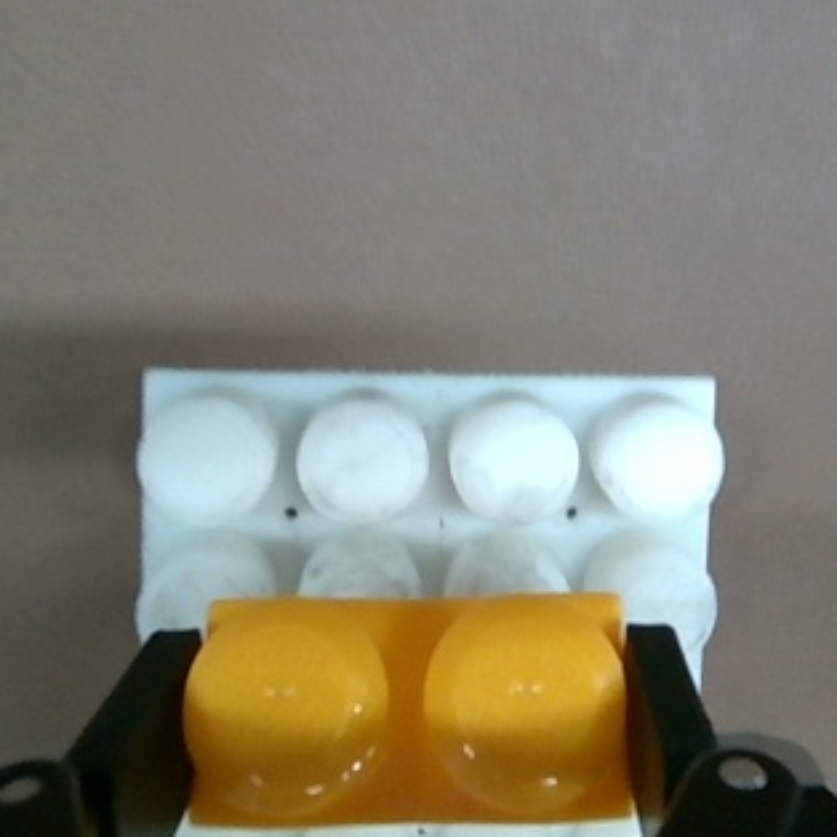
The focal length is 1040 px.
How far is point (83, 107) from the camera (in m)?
0.220
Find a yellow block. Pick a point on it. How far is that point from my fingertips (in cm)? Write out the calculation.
Where the fingertips would meet: at (415, 671), depth ~ 16.4 cm
Yellow block: at (331, 710), depth ~ 13.2 cm
Forward = object depth - fingertip depth = 13.2 - 16.4 = -3.2 cm
Right of the fingertips ~ -0.9 cm
Down from the fingertips ~ -0.7 cm
Total distance = sqrt(forward**2 + right**2 + down**2) = sqrt((-3.2)**2 + (-0.9)**2 + (-0.7)**2) = 3.4 cm
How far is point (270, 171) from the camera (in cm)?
22.5
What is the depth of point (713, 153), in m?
0.233
